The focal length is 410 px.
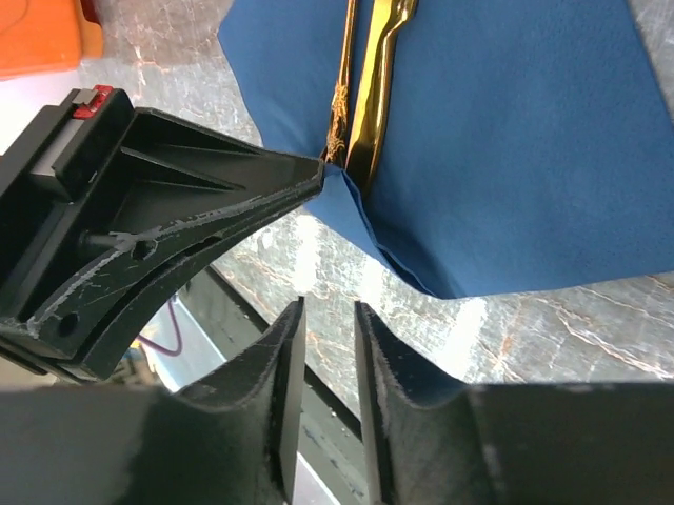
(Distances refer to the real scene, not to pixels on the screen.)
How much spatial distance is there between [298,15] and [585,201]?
0.529 feet

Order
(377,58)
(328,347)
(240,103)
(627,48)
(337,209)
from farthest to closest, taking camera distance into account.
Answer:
(328,347)
(240,103)
(337,209)
(377,58)
(627,48)

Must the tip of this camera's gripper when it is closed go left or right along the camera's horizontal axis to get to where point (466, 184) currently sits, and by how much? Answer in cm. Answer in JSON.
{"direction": "right", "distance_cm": 5.5}

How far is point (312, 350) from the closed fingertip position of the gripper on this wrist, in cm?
18.8

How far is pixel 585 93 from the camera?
0.12 meters

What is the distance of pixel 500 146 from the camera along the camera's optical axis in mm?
151

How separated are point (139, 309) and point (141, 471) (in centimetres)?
13.7

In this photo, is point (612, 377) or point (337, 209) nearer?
point (612, 377)

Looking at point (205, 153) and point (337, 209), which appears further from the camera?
point (337, 209)

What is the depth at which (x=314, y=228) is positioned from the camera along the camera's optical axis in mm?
264

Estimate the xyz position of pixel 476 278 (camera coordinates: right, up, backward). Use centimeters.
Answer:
(6.2, -1.1, -18.1)

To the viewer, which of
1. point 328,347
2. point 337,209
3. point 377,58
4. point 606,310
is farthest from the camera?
point 328,347

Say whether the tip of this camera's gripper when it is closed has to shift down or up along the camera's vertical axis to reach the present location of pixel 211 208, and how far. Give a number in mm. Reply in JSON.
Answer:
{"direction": "up", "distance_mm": 38}

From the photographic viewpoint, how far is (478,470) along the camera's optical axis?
39 millimetres

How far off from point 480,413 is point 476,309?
0.519 ft

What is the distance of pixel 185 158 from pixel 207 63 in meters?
0.16

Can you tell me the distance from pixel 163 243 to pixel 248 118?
6.27 inches

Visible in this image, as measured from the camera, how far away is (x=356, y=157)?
20.4 cm

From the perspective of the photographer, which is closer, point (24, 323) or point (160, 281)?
point (24, 323)

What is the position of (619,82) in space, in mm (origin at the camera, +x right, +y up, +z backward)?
(82, 49, -117)

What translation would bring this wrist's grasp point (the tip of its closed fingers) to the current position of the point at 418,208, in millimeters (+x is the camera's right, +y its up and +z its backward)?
(41, 41, -42)

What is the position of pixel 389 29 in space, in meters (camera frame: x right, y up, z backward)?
(0.022, 0.090, -0.164)

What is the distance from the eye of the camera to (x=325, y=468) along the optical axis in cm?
38.5

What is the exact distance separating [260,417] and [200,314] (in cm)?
47.9

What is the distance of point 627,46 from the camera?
0.11m

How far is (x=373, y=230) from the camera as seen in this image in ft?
0.72

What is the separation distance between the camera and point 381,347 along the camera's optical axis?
99mm
